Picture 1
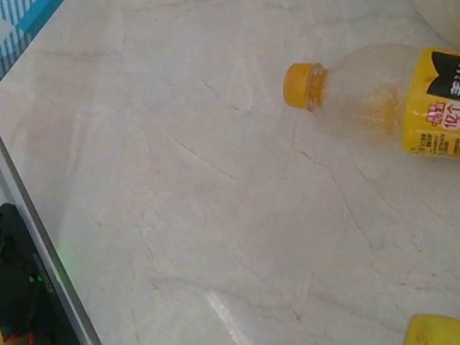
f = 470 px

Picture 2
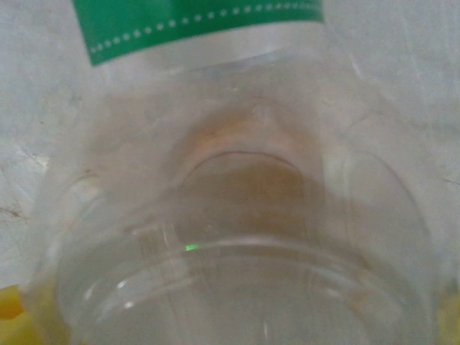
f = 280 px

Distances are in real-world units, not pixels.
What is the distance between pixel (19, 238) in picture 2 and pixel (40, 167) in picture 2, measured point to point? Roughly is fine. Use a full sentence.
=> Pixel (19, 238) in picture 2 and pixel (40, 167) in picture 2 are 29 millimeters apart.
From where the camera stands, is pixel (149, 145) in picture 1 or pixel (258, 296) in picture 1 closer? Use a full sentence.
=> From the camera's viewpoint, the closer of pixel (149, 145) in picture 1 and pixel (258, 296) in picture 1 is pixel (258, 296) in picture 1.
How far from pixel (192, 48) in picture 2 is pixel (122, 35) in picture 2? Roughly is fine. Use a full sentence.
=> The real-world distance between pixel (122, 35) in picture 2 and pixel (192, 48) in picture 2 is approximately 18 millimeters.
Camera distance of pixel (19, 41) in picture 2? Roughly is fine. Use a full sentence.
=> Pixel (19, 41) in picture 2 has a depth from the camera of 75 millimeters.
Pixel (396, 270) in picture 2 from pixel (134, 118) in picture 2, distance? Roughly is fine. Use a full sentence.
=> The distance from pixel (396, 270) in picture 2 to pixel (134, 118) in picture 2 is 96 millimeters.
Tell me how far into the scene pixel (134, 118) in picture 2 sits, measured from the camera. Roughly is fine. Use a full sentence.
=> Pixel (134, 118) in picture 2 lies at roughly 80 millimeters from the camera.
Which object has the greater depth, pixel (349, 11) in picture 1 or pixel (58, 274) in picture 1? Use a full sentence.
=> As for pixel (349, 11) in picture 1 and pixel (58, 274) in picture 1, the farther away is pixel (58, 274) in picture 1.
